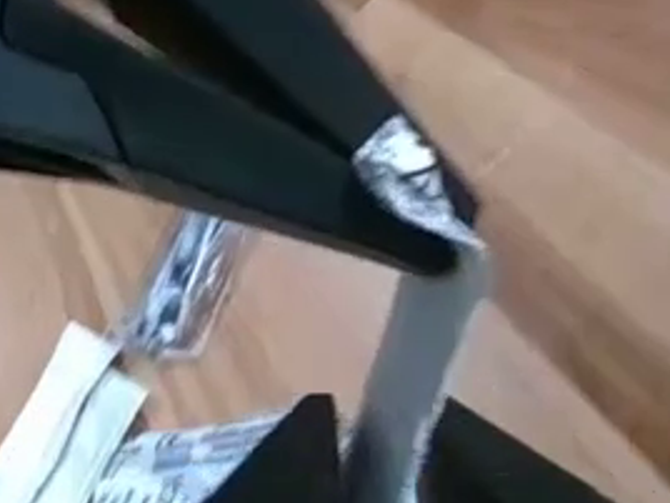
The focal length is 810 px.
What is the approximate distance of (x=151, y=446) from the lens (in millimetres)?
206

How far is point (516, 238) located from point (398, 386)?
3.85 inches

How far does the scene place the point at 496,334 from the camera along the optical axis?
0.558 feet

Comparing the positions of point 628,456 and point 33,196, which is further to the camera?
point 33,196

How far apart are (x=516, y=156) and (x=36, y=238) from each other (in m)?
0.190

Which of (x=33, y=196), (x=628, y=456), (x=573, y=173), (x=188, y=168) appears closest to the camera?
(x=188, y=168)

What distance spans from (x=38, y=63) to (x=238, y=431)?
0.420 ft

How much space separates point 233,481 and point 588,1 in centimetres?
17.1

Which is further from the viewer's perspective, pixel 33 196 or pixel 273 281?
pixel 33 196

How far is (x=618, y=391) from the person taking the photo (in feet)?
0.489

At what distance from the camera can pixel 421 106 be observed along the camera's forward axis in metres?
0.220

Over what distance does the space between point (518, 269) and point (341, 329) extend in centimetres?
4.5

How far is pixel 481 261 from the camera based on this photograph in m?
0.091

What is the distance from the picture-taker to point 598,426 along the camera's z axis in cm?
14.8

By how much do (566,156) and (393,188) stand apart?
108 mm

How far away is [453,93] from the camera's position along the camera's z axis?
216 mm

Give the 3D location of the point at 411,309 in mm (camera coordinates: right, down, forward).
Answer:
(9, 7, 93)

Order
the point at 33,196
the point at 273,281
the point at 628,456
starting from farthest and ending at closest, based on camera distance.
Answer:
the point at 33,196
the point at 273,281
the point at 628,456

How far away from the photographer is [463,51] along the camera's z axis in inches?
8.77

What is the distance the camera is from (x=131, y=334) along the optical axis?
0.779 feet

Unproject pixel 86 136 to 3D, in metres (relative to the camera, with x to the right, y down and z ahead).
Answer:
(-0.024, -0.011, 0.079)

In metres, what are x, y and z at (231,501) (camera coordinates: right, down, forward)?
(-0.009, 0.022, 0.072)
